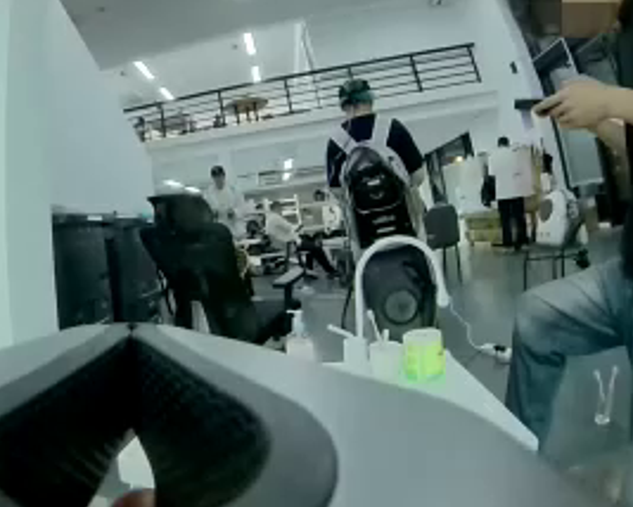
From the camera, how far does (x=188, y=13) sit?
5.45 m

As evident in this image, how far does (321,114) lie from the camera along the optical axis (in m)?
6.35

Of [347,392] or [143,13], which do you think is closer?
[347,392]

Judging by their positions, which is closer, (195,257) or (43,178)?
(43,178)

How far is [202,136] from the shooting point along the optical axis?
6007 millimetres

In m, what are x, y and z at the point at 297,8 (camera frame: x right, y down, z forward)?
(0.005, -4.446, 5.930)

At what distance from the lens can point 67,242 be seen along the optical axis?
1320 millimetres

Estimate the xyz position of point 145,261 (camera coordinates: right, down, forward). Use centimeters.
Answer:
(-112.2, 9.7, 229.1)

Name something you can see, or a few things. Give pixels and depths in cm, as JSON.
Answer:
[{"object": "green cup", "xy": [423, 356], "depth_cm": 94.7}]

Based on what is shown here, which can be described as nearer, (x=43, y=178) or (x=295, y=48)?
(x=43, y=178)

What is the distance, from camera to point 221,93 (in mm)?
6379

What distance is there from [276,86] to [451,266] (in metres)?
4.47

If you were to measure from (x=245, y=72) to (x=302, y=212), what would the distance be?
3.09 m

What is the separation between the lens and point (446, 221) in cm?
391.7

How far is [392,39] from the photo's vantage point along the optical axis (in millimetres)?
6430

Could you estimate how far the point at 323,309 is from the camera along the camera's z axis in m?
3.81

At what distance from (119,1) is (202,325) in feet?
20.62

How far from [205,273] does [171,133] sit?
5.65 meters
